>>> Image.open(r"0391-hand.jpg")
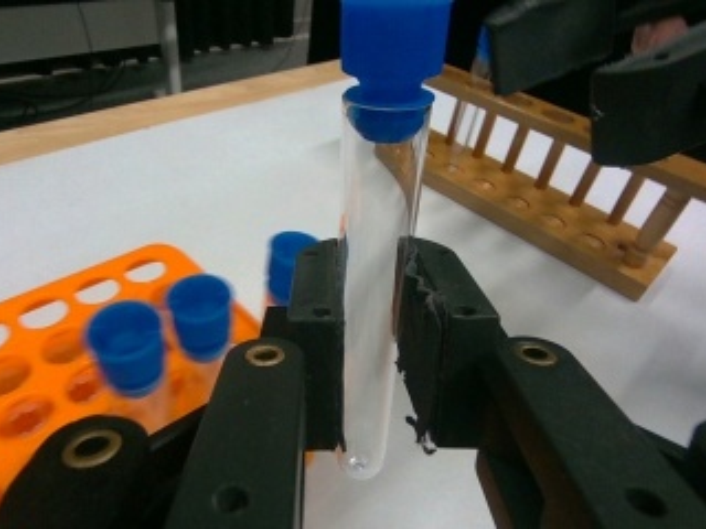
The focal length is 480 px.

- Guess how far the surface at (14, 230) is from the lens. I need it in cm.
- 29.2 cm
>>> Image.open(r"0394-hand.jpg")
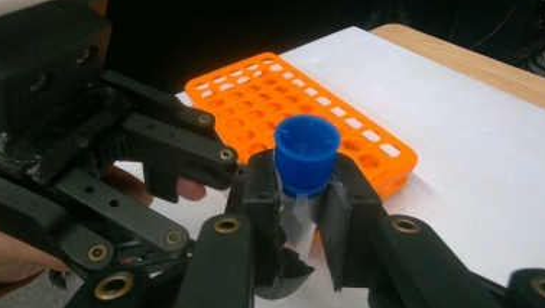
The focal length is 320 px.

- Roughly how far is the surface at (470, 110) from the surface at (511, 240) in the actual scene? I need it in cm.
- 16.9 cm
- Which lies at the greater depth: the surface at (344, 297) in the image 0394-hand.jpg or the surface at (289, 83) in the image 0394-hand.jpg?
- the surface at (289, 83) in the image 0394-hand.jpg
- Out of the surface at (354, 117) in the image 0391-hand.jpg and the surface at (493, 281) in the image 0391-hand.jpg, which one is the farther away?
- the surface at (493, 281) in the image 0391-hand.jpg
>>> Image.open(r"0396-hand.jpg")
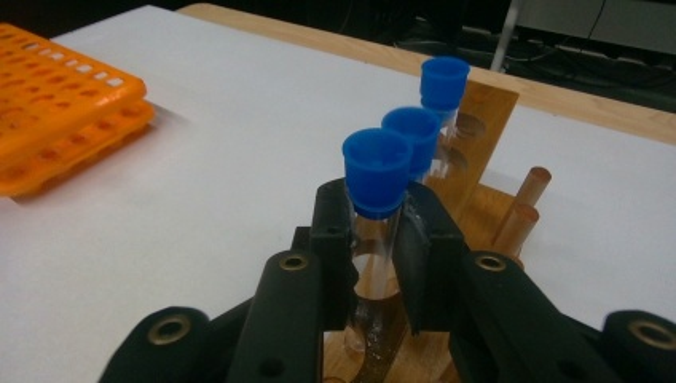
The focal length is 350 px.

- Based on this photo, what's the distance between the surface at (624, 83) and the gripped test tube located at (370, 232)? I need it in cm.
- 201.4 cm
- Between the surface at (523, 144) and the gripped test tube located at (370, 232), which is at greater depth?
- the surface at (523, 144)
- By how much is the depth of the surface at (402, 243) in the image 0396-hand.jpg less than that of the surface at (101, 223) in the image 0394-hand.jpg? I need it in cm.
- 2.6 cm
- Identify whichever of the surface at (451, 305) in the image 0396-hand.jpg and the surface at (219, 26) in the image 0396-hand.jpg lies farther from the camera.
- the surface at (219, 26) in the image 0396-hand.jpg
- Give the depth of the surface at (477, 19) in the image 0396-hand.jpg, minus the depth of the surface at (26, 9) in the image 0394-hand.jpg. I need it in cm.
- 177.6 cm
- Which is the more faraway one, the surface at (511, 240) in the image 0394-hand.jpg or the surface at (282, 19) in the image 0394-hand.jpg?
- the surface at (282, 19) in the image 0394-hand.jpg
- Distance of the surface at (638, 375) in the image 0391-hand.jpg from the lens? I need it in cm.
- 27.7 cm
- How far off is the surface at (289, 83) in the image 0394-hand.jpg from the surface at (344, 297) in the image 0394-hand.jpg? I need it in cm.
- 22.3 cm
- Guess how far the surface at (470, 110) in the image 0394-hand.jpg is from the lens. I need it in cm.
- 36.0 cm
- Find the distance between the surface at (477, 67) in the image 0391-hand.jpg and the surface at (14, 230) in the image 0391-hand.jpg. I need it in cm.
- 33.1 cm
